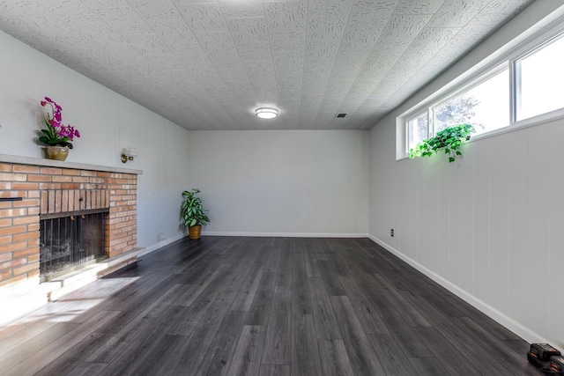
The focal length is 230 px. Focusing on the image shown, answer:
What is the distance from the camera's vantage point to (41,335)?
1.73 meters

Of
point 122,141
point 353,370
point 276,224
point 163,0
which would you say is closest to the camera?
point 353,370

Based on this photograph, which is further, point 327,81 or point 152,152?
point 152,152

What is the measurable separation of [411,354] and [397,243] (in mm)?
2471

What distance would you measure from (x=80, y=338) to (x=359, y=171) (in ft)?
16.6

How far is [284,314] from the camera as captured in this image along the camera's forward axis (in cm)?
200

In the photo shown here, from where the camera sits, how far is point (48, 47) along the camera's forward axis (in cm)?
222

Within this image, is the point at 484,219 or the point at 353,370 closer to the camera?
the point at 353,370

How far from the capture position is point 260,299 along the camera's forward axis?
2.27m

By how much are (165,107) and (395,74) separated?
3540 millimetres

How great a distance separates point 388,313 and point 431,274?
1.17m

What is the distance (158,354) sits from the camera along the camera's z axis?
4.99 ft

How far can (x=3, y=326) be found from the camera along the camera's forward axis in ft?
5.95

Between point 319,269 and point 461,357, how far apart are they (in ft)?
5.78

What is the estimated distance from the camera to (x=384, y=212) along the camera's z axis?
433cm

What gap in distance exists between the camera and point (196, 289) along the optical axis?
2.50 m

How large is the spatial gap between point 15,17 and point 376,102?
403cm

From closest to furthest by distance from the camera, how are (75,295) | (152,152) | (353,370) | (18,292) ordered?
(353,370) < (18,292) < (75,295) < (152,152)

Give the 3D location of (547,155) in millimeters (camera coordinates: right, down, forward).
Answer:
(1795, -220, 1550)

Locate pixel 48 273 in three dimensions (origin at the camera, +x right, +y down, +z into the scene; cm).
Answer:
(-240, 88, 236)

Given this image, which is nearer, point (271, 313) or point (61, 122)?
point (271, 313)

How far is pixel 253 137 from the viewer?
5.38 m

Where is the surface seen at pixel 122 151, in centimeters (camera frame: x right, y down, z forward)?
(-238, -55, 343)
